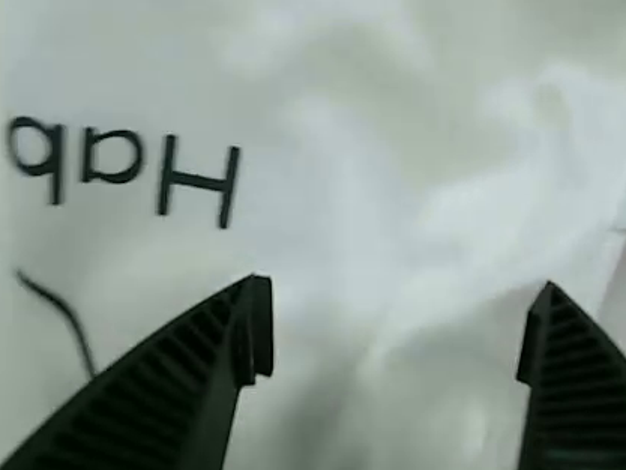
pixel (192,50) observed depth = 6.7 inches
nearer item, pixel (215,403) vs pixel (113,317) = pixel (215,403)
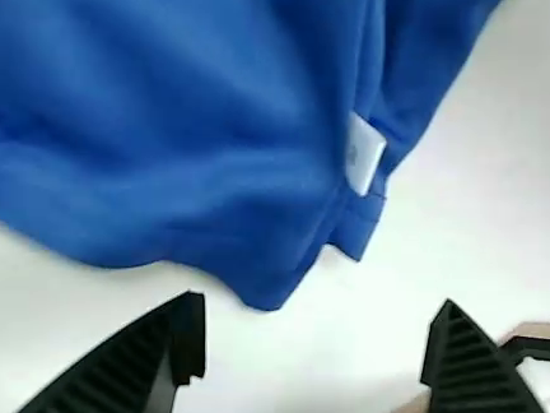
the small white label at (367,159) observed depth = 6.0 inches
nearer item, pixel (116,0) vs pixel (172,244) = pixel (116,0)
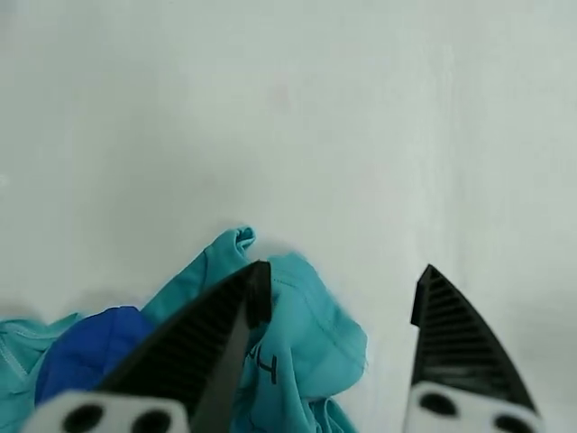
the teal shirt at (306,335) observed depth = 9.5 inches
nearer item, pixel (218,35) vs pixel (532,49) = pixel (532,49)
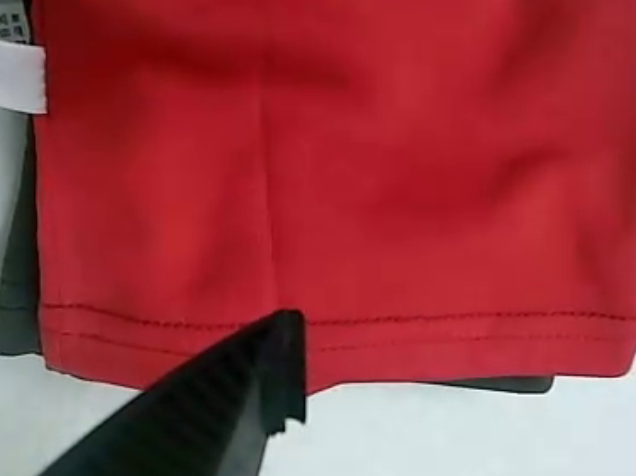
pixel (85,409) observed depth = 8.2 inches
nearer item, the red shirt at (345,77) vs pixel (579,442) = the red shirt at (345,77)
